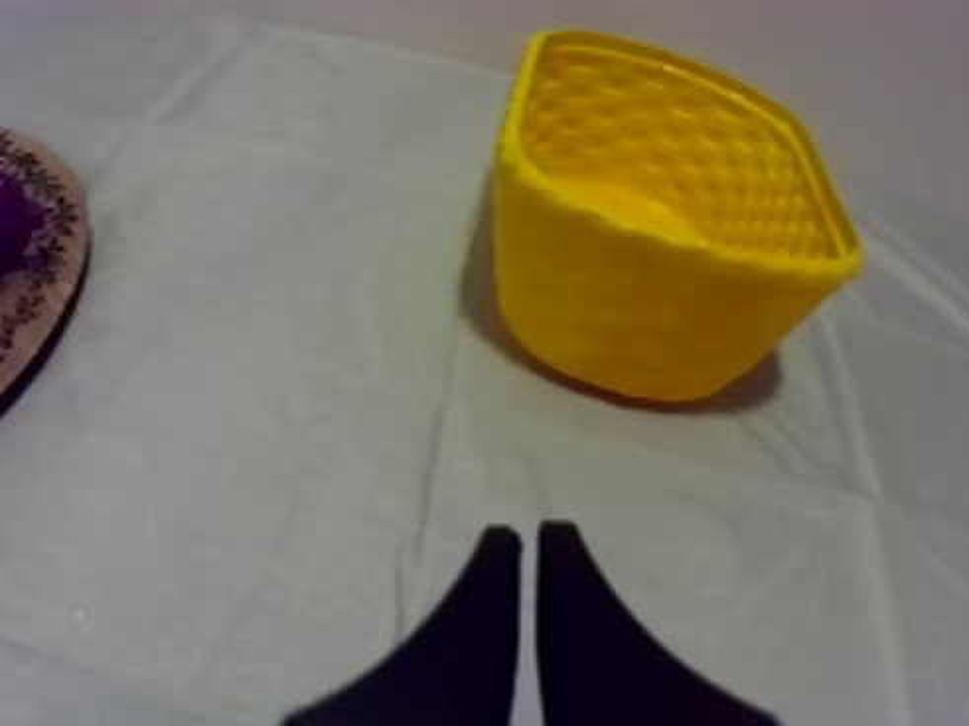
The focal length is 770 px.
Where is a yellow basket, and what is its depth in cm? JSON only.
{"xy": [677, 245], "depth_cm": 29.8}
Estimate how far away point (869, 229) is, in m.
0.60
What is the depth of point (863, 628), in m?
0.32
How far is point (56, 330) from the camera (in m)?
0.30
